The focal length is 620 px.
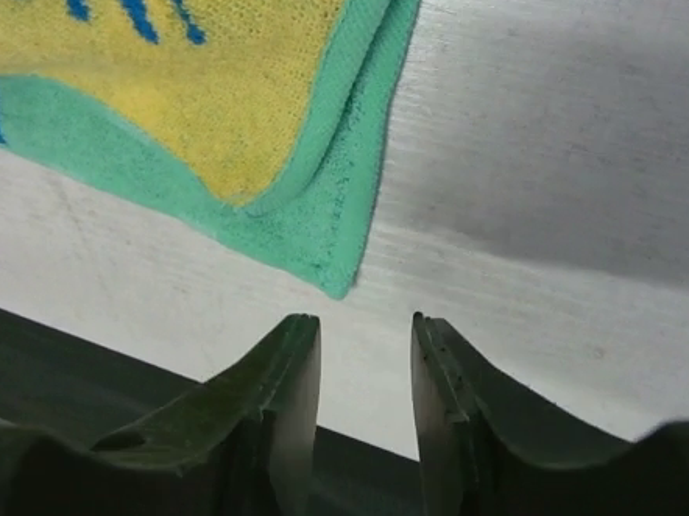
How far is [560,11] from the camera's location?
0.380 feet

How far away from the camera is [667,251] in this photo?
0.140 metres

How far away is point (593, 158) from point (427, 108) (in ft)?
0.127

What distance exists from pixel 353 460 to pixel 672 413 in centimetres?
13.9

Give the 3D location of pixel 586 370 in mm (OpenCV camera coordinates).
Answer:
(71, 33, 176)

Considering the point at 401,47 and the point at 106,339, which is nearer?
the point at 401,47

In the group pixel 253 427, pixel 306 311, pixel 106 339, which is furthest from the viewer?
pixel 106 339

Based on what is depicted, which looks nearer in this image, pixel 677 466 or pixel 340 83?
pixel 677 466

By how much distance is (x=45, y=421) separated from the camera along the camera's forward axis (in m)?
0.393

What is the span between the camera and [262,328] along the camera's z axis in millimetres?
229

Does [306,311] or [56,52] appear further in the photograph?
[306,311]

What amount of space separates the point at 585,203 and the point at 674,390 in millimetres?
67

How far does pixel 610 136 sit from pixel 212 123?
98mm

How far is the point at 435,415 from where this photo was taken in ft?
0.311

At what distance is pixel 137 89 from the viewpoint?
165mm

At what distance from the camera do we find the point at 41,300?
287 millimetres

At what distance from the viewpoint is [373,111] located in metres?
0.146

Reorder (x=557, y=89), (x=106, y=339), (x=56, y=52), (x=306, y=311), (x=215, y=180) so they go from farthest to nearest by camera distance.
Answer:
1. (x=106, y=339)
2. (x=306, y=311)
3. (x=215, y=180)
4. (x=56, y=52)
5. (x=557, y=89)

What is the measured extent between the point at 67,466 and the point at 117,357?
279mm

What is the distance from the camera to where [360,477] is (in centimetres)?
27.6

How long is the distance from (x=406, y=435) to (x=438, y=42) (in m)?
0.158

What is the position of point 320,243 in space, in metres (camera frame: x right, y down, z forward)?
(-0.007, -0.004, 0.185)

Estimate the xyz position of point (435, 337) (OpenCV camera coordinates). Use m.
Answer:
(0.018, 0.015, 0.120)
